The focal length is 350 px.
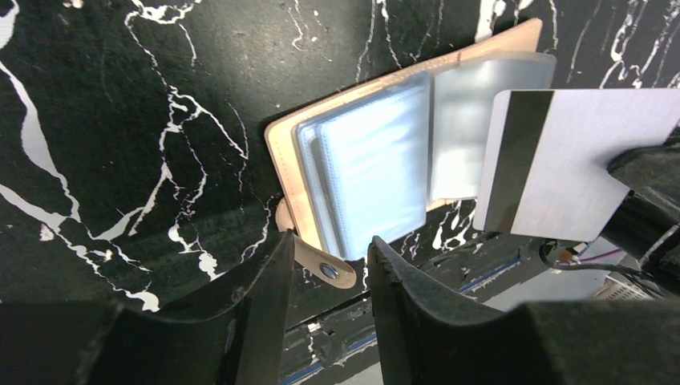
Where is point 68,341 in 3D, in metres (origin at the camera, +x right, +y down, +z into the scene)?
(-0.024, 0.013, 0.031)

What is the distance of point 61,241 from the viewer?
13.2cm

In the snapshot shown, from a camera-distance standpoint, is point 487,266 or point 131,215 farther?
point 487,266

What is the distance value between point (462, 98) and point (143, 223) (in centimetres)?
16.0

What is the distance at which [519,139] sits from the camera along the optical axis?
130 mm

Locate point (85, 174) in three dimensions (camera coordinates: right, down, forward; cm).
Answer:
(-8.9, -0.8, 12.3)

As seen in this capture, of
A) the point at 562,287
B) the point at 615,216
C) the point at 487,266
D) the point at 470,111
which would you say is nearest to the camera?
the point at 470,111

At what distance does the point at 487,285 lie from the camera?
37.9 cm

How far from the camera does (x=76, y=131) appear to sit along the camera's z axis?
11.4cm

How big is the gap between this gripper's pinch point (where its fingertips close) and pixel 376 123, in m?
0.06

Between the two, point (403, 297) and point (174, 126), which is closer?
point (403, 297)

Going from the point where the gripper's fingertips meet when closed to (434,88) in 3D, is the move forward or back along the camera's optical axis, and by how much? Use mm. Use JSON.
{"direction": "forward", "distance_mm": 21}

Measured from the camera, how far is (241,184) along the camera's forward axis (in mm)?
157

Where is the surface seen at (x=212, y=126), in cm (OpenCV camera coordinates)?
(-4.7, -2.7, 13.5)

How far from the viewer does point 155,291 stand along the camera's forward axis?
0.550 feet

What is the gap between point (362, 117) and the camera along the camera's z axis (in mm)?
153

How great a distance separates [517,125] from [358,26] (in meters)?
0.07

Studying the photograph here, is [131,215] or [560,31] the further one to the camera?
[560,31]

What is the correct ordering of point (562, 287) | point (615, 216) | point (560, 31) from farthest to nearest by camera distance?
point (562, 287), point (615, 216), point (560, 31)

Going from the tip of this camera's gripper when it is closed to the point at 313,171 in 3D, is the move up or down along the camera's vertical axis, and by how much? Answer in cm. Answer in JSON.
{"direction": "up", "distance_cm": 2.9}

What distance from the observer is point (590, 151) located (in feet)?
0.41

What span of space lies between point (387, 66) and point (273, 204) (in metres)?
0.09

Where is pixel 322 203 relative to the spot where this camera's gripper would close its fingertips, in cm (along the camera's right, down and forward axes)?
(-0.3, -1.4, 2.5)

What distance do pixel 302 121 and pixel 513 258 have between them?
32.6 centimetres

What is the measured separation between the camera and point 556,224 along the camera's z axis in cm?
15.8

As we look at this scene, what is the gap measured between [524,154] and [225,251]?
0.14 metres

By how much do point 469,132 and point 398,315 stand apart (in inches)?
5.56
